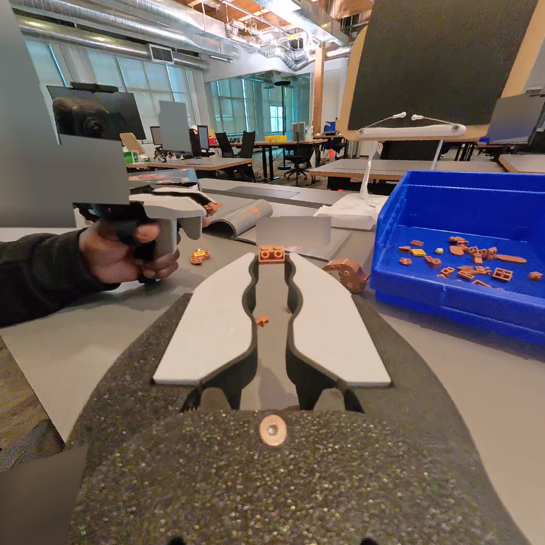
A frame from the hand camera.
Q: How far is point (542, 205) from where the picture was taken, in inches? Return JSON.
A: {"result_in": 13.6}
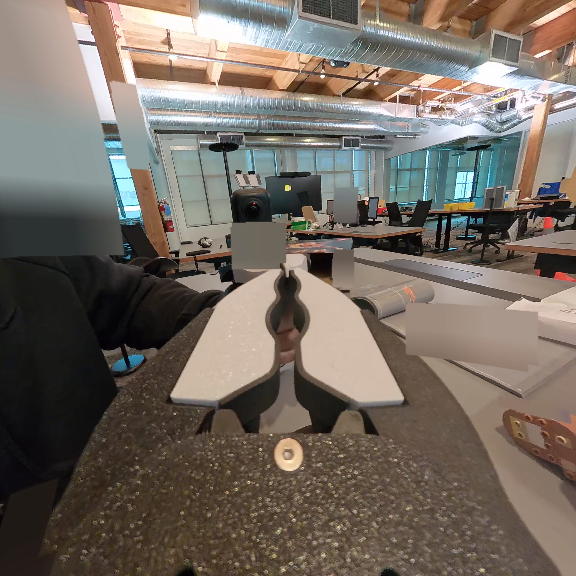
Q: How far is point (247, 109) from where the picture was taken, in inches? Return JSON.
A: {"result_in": 171.2}
